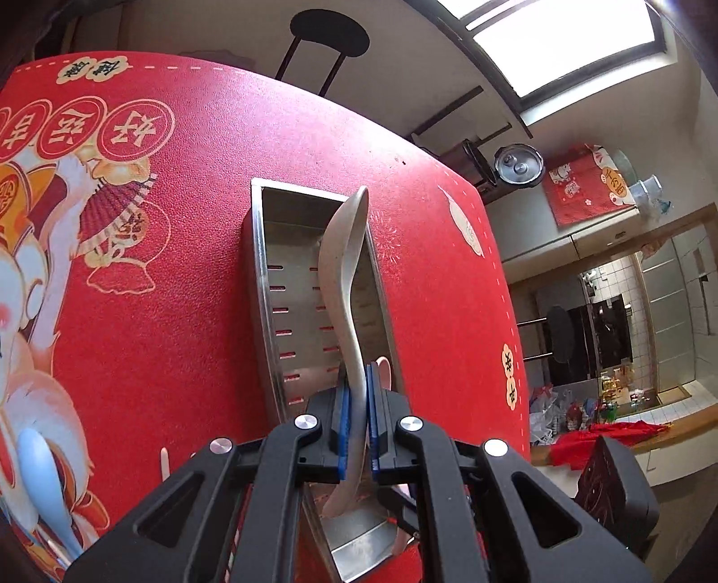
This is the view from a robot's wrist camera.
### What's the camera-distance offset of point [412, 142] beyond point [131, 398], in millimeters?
approx. 1072 mm

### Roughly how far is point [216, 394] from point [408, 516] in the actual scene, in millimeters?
approx. 137 mm

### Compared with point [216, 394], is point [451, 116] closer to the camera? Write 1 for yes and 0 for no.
0

